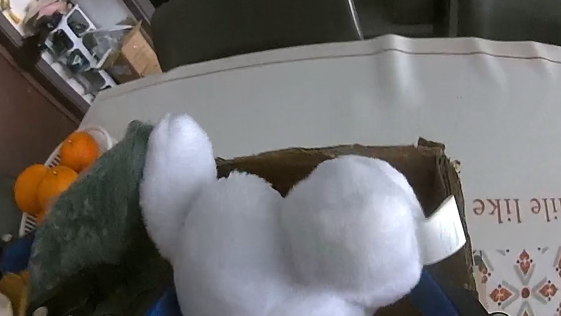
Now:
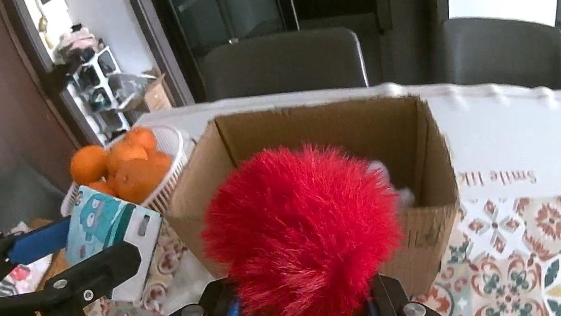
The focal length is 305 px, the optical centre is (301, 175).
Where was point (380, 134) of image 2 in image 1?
hidden
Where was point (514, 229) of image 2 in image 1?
[549, 299]
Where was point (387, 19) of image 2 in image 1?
out of view
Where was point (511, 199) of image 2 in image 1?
[553, 249]
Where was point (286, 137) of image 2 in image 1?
hidden
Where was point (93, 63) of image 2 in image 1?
[62, 27]
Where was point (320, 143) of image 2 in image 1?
hidden
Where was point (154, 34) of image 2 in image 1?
out of view
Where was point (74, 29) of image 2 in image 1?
out of view
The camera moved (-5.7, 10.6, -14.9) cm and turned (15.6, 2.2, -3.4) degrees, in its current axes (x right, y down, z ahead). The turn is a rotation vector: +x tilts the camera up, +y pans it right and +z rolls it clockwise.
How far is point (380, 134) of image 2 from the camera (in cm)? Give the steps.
Match in image 1: hidden, so can't triangulate
Estimated depth ≈ 31.8 cm
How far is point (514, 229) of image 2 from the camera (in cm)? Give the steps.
Match in image 1: (549, 299)
Lens distortion: too large to triangulate
Estimated depth ≈ 30.9 cm
